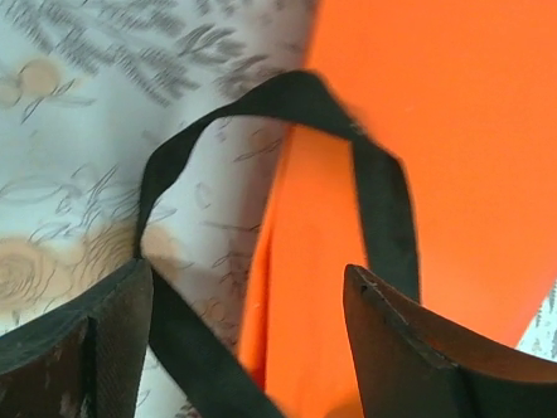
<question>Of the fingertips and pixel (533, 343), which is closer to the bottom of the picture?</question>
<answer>pixel (533, 343)</answer>
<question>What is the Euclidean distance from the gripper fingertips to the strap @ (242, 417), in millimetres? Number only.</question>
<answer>68</answer>
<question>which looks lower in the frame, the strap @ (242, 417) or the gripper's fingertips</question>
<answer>the strap @ (242, 417)</answer>
